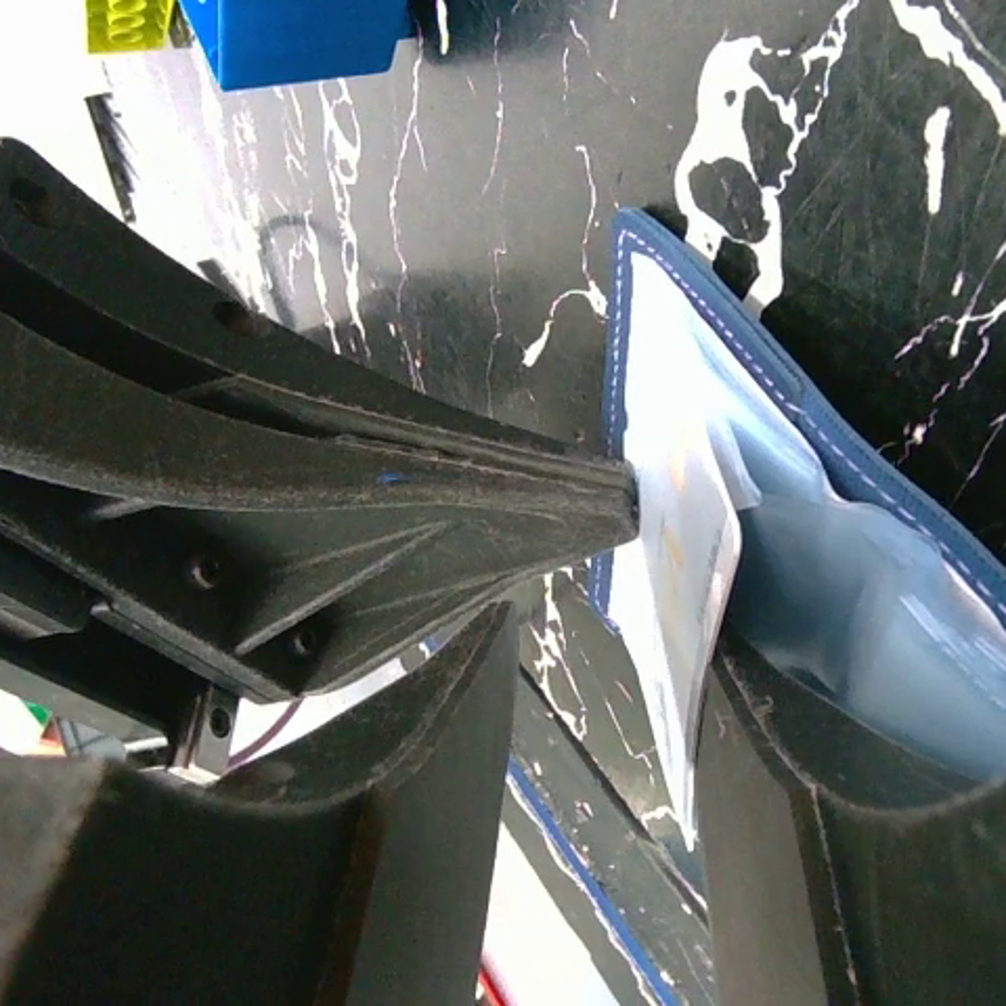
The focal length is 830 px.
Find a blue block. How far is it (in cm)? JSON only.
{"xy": [258, 42], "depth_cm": 16.0}
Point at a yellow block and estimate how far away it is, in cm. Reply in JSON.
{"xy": [137, 30], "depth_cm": 33.6}
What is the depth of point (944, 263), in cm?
9.8
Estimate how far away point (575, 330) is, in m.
0.171
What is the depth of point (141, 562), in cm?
13.5
